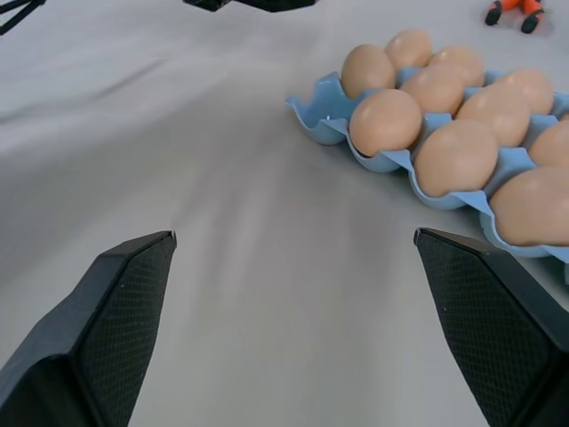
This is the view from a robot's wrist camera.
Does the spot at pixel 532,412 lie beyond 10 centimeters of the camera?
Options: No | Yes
No

